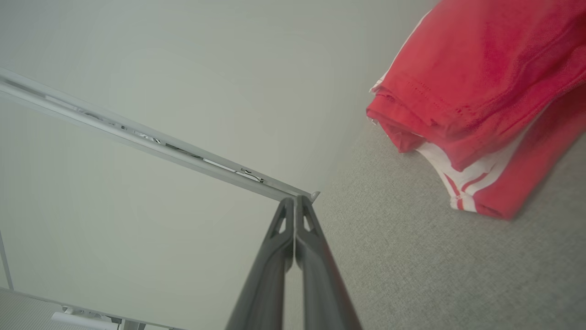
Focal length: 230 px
**Question:** need distance the spot at pixel (269, 106) to the spot at pixel (545, 214)
A. 31.2 cm B. 114.7 cm C. 59.8 cm
**Answer:** C.

**Question:** Depth estimate for the spot at pixel (545, 214), please.
A. 2.5 cm B. 5.4 cm C. 25.9 cm D. 11.9 cm
**Answer:** D.

**Question:** am i right that the spot at pixel (216, 275) is further from camera than the spot at pixel (77, 200)
A. Yes B. No
**Answer:** A.

